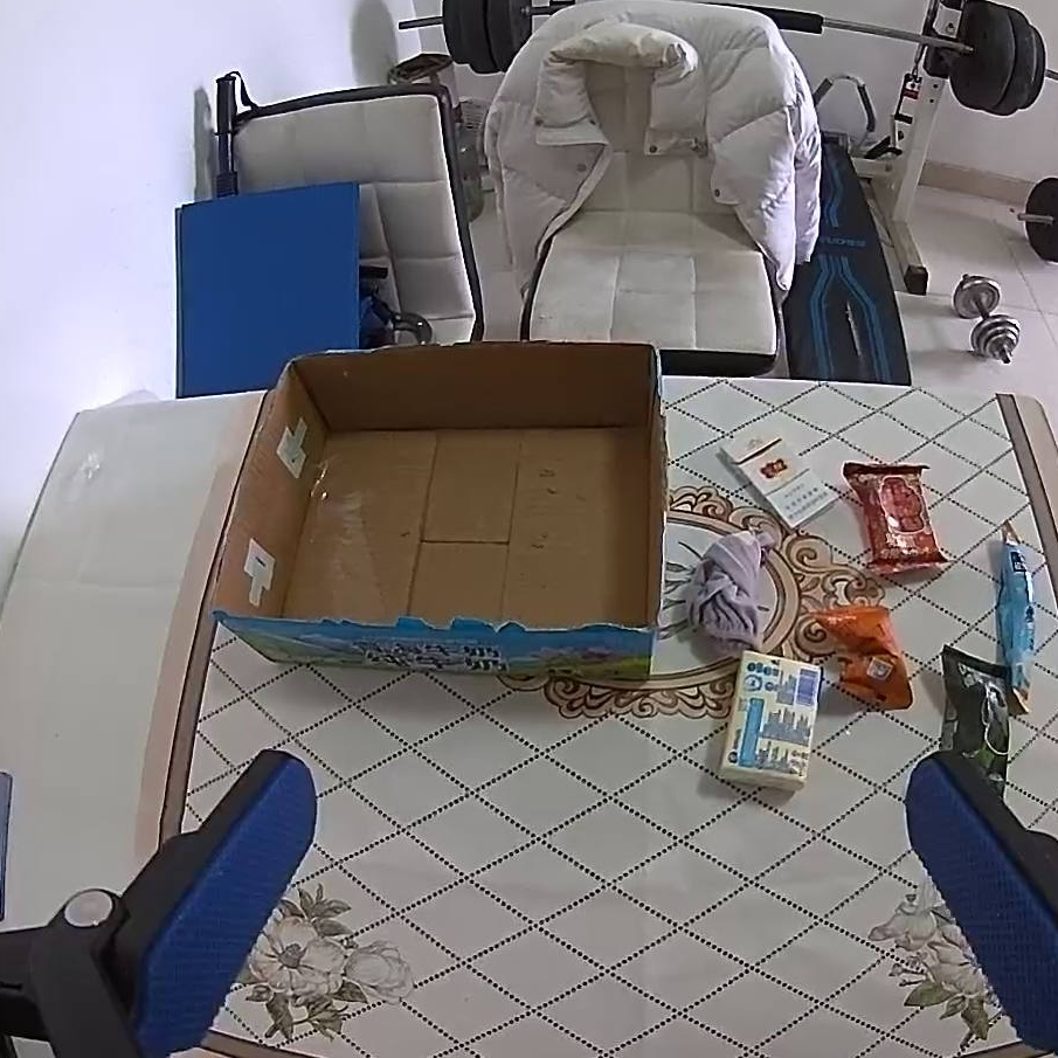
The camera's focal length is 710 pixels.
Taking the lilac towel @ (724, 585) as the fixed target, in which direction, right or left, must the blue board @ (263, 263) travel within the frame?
Right.
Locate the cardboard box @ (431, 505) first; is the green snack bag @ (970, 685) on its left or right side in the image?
Right.
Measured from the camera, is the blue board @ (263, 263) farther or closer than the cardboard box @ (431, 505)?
Farther.
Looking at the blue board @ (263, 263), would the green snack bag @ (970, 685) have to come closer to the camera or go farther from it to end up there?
Farther.
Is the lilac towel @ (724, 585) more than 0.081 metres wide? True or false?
False.
